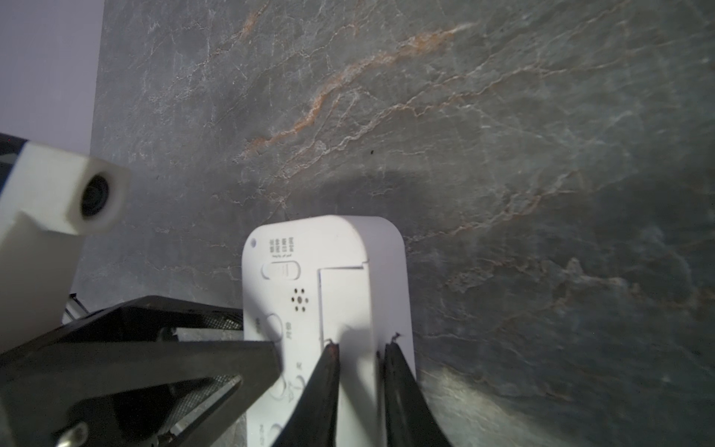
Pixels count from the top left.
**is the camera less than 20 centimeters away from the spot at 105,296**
No.

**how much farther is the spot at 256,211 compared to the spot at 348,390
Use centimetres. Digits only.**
10.9

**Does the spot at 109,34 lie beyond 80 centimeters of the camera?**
No.

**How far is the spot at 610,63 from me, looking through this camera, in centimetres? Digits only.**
9.6

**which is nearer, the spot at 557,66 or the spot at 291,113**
spot at 557,66

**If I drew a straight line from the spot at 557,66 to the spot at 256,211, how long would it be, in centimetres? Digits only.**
19.6

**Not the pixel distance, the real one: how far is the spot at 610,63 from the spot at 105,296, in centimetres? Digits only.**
55.1

